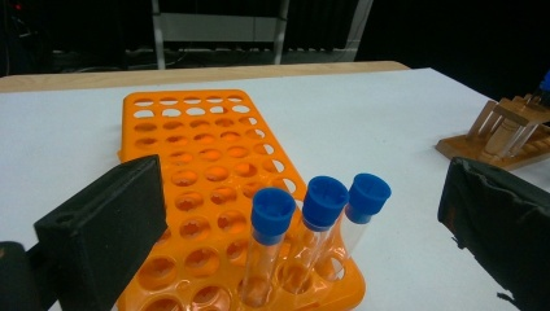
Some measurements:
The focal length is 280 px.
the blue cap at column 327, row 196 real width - 1.4 cm.
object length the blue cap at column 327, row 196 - 2.3 cm.
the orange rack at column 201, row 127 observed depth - 25.7 cm.
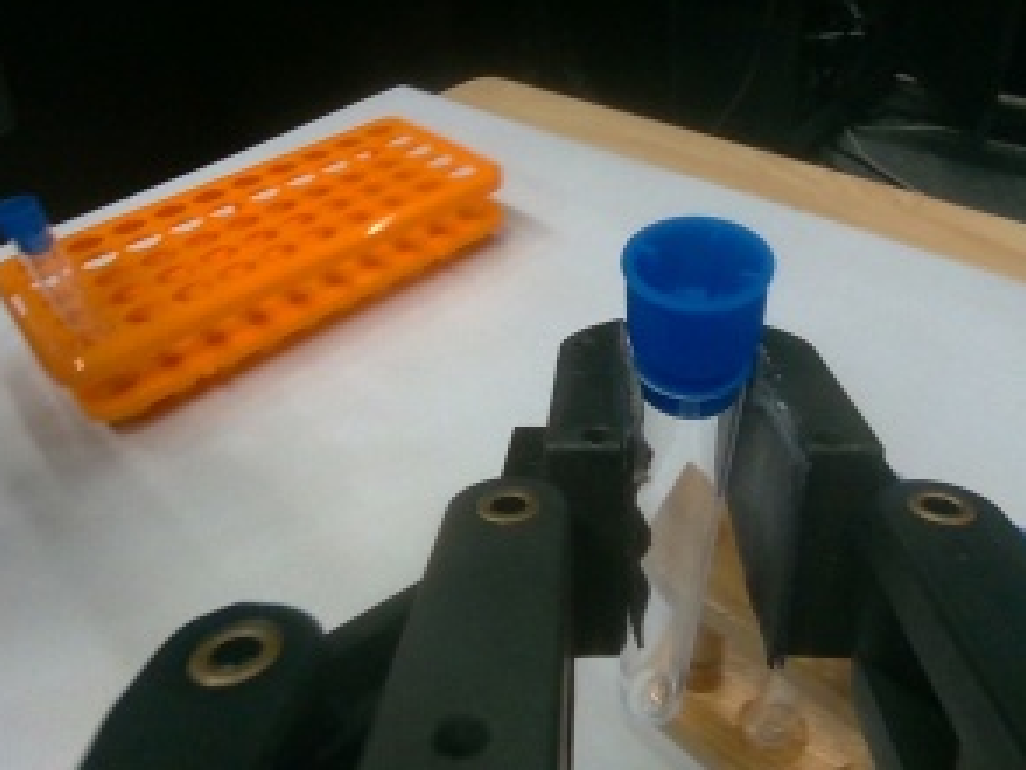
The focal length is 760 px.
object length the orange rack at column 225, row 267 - 24.0 cm.
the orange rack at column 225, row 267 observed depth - 37.1 cm.
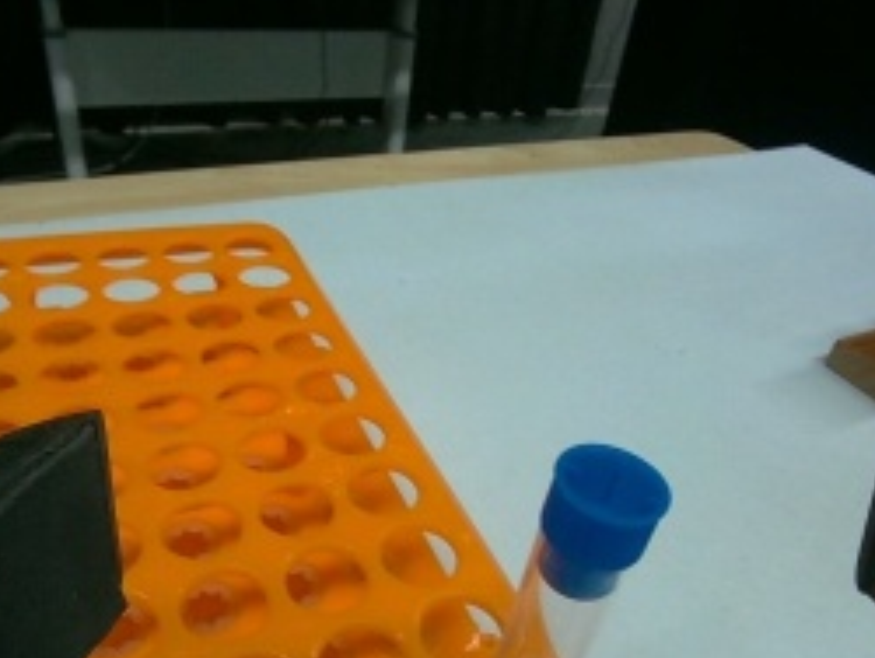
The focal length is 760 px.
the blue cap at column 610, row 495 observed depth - 10.6 cm.
